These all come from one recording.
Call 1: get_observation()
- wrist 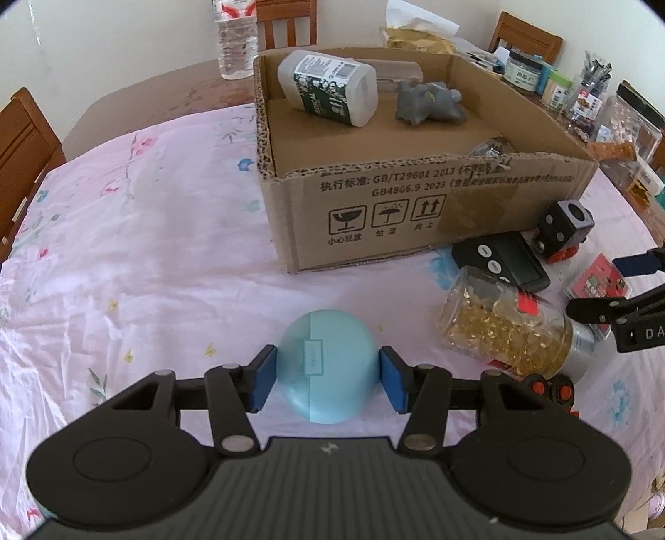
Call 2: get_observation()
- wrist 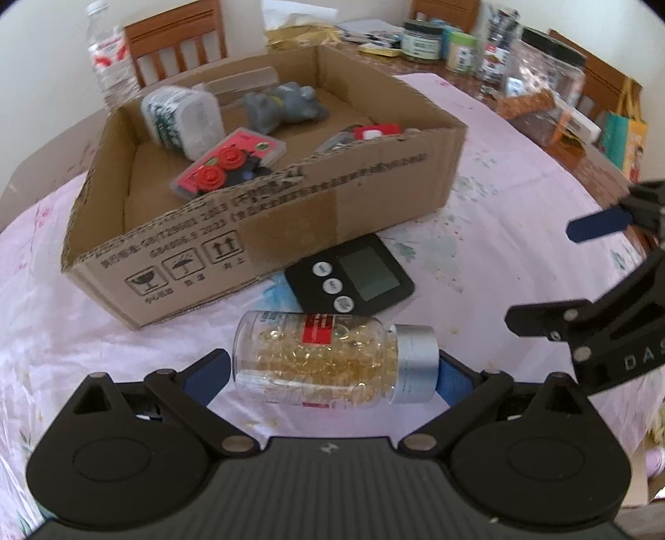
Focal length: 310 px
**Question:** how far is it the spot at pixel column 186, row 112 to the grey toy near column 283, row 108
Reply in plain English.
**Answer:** The estimated distance from the grey toy near column 283, row 108 to the spot at pixel column 186, row 112 is 8.8 cm.

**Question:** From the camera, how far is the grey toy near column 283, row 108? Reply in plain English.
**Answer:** Seen from the camera, the grey toy near column 283, row 108 lies at a depth of 24.8 cm.

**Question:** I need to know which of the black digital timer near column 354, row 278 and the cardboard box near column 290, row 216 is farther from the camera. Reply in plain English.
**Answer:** Checking the black digital timer near column 354, row 278 against the cardboard box near column 290, row 216, the farther from the camera turns out to be the black digital timer.

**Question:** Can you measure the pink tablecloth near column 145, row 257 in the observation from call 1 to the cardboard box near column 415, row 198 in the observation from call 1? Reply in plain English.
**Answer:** Measured in 3D, the distance from the pink tablecloth near column 145, row 257 in the observation from call 1 to the cardboard box near column 415, row 198 in the observation from call 1 is 18.2 cm.

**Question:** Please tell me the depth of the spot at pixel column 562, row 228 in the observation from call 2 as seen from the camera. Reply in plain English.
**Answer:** From the lens, the spot at pixel column 562, row 228 in the observation from call 2 is about 22.0 cm away.

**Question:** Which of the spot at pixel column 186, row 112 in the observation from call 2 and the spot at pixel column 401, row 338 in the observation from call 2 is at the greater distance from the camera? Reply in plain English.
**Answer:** Of the spot at pixel column 186, row 112 in the observation from call 2 and the spot at pixel column 401, row 338 in the observation from call 2, the more remote from the camera is the spot at pixel column 186, row 112 in the observation from call 2.

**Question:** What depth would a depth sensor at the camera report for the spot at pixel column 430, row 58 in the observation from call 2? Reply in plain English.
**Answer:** The spot at pixel column 430, row 58 in the observation from call 2 lies at roughly 42.6 cm from the camera.

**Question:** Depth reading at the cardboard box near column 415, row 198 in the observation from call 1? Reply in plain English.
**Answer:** The cardboard box near column 415, row 198 in the observation from call 1 lies at roughly 15.6 cm from the camera.

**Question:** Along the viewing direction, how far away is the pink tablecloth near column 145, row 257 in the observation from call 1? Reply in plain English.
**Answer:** The z-distance from the camera to the pink tablecloth near column 145, row 257 in the observation from call 1 is 19.3 cm.

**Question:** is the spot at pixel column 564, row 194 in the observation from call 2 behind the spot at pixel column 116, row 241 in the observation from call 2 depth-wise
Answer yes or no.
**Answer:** yes

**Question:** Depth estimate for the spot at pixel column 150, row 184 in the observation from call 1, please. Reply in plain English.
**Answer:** The camera sees the spot at pixel column 150, row 184 in the observation from call 1 at a depth of 23.9 cm.

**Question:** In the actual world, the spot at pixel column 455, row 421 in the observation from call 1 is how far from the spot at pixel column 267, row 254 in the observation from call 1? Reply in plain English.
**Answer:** The actual distance between the spot at pixel column 455, row 421 in the observation from call 1 and the spot at pixel column 267, row 254 in the observation from call 1 is close to 15.1 cm.

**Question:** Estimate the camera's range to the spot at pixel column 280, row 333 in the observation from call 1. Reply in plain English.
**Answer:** The depth of the spot at pixel column 280, row 333 in the observation from call 1 is 17.0 cm.

